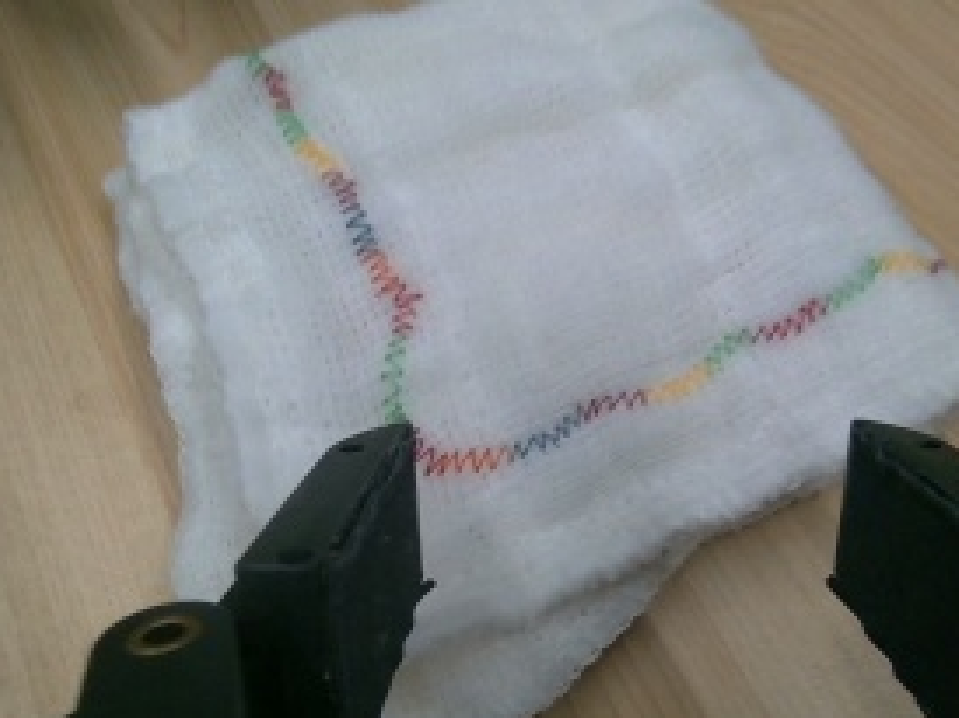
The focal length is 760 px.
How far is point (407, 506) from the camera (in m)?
0.090
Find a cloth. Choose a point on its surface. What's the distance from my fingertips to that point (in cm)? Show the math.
Where the fingertips would meet: at (625, 464), depth ≈ 11.2 cm
Cloth: at (502, 222), depth ≈ 14.0 cm
Forward = object depth - fingertip depth = 14.0 - 11.2 = 2.8 cm
Right of the fingertips ≈ -2.1 cm
Down from the fingertips ≈ -4.3 cm
Distance = sqrt(forward^2 + right^2 + down^2) = sqrt(2.8^2 + (-2.1)^2 + (-4.3)^2) = 5.5 cm
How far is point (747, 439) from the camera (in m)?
0.132
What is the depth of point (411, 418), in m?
0.130
